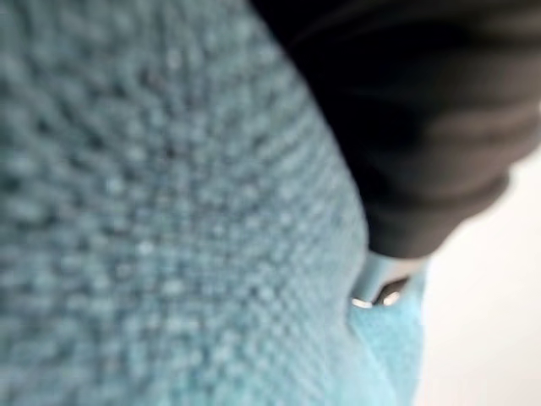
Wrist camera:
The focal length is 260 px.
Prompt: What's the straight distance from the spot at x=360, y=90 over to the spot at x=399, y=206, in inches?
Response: 1.5 in

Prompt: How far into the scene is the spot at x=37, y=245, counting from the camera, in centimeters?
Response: 3.2 cm

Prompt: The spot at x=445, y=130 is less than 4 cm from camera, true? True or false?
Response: False

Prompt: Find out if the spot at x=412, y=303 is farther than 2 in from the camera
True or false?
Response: True

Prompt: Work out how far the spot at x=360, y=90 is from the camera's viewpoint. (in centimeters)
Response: 6.2 cm

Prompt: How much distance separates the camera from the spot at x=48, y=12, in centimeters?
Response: 3.1 cm

